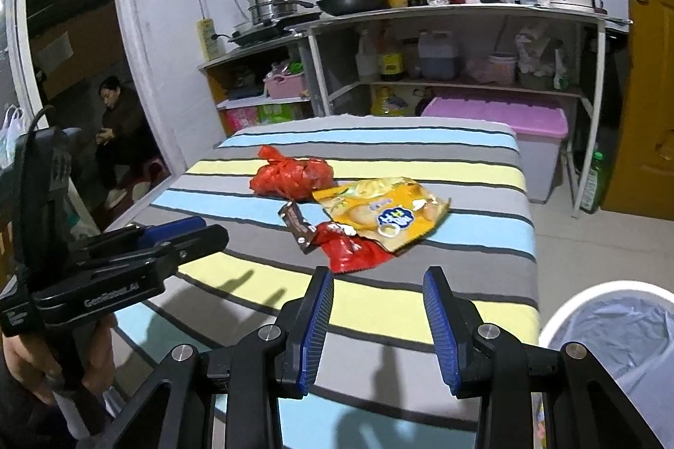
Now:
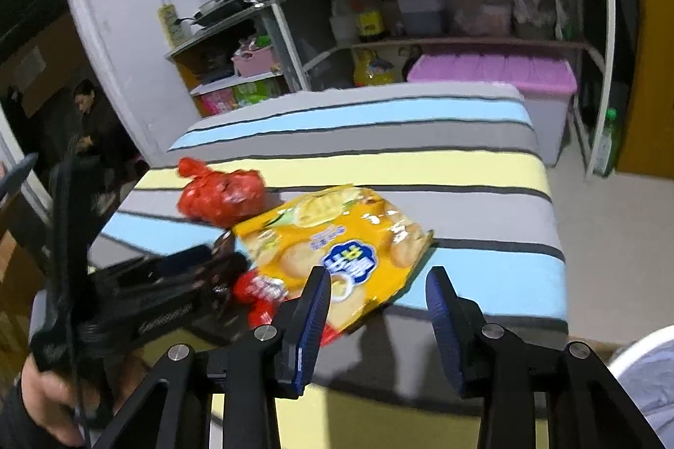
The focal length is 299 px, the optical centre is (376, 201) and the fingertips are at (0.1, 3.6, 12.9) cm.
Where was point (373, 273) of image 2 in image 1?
[412, 224]
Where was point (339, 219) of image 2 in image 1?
[388, 194]
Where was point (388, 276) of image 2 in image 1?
[422, 225]
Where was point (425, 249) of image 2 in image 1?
[444, 212]
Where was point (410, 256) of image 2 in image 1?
[435, 215]
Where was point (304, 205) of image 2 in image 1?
[363, 185]
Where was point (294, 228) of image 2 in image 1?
[356, 198]
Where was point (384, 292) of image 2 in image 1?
[419, 233]
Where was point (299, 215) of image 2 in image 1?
[358, 191]
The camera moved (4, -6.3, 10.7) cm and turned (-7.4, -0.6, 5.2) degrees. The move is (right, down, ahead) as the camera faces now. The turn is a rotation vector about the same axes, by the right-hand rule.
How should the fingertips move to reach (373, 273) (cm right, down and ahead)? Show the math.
Match in image 1: (412, 224)
Lens distortion: small
With the camera's turn undone = (412, 224) rotated by (7.4, 0.6, -5.2) degrees = (415, 182)
Parallax in y = 182 − 273 = -91 px
Pixels from centre = 182 − 201 = -19 px
Depth = (focal length × move down − pixels from centre × move ahead) ÷ parallax = (299 × (-6.3) − (-19) × 10.7) ÷ (-91) = (-1883.7 − (-203.3)) ÷ (-91) = -1680.4 ÷ (-91) = 18.5 cm
Right of the camera = (x − centre x) × depth ÷ focal length = (373 − 376) × 18.5 ÷ 299 = -0.2 cm
Down from the camera = (y − centre y) × depth ÷ focal length = (273 − 201) × 18.5 ÷ 299 = 4.5 cm
From the fingertips = (right, down, depth) − fingertips = (-0.2, 4.5, 18.5) − (0.1, 3.6, 12.9) = (-0.3, 0.9, 5.6) cm
Between the fingers? no
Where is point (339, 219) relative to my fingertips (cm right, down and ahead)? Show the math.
Match in image 1: (388, 194)
Lens distortion: small
With the camera's turn undone = (388, 194) rotated by (7.4, 0.6, -5.2) degrees = (389, 154)
Parallax in y = 154 − 219 = -65 px
Pixels from centre = 154 − 201 = -47 px
Depth = (focal length × move down − pixels from centre × move ahead) ÷ parallax = (299 × (-6.3) − (-47) × 10.7) ÷ (-65) = (-1883.7 − (-502.9)) ÷ (-65) = -1380.8 ÷ (-65) = 21.2 cm
Right of the camera = (x − centre x) × depth ÷ focal length = (339 − 376) × 21.2 ÷ 299 = -2.6 cm
Down from the camera = (y − centre y) × depth ÷ focal length = (219 − 201) × 21.2 ÷ 299 = 1.3 cm
From the fingertips = (right, down, depth) − fingertips = (-2.6, 1.3, 21.2) − (0.1, 3.6, 12.9) = (-2.7, -2.3, 8.3) cm
Between the fingers? no
